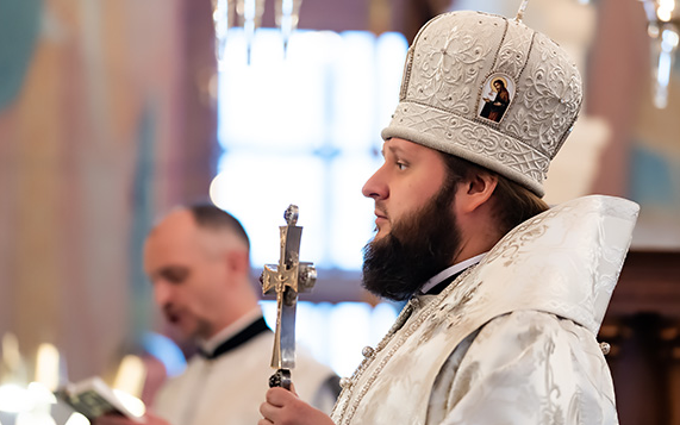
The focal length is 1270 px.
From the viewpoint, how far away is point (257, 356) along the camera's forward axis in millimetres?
4872

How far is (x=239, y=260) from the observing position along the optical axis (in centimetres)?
491

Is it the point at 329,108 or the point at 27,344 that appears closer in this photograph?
the point at 27,344

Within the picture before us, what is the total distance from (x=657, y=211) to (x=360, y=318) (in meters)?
2.84

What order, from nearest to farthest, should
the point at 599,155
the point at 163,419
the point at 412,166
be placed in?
1. the point at 412,166
2. the point at 163,419
3. the point at 599,155

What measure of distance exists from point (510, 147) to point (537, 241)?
312mm

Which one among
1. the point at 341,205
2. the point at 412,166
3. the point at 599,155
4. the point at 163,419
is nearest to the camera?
the point at 412,166

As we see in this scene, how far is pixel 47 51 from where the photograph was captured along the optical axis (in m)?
10.0

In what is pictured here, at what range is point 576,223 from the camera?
7.86 feet

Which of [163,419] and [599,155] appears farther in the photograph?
[599,155]

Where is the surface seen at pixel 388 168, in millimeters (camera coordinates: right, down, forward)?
(100, -90, 2599)

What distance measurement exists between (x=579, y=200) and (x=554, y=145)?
0.88 ft

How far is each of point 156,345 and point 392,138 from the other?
7.41 m

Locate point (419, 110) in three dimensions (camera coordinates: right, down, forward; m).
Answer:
(0.17, -0.21, 2.67)

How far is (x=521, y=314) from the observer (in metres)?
2.23

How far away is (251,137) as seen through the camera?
11.2 metres

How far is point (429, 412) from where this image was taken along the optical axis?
226 cm

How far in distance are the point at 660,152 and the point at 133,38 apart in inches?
167

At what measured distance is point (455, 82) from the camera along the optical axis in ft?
8.78

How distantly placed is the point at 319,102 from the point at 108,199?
2.33 m

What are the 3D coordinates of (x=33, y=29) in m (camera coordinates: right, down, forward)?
(-2.38, -1.43, 10.02)

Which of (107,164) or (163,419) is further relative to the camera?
(107,164)

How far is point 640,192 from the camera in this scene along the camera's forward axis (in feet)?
31.4
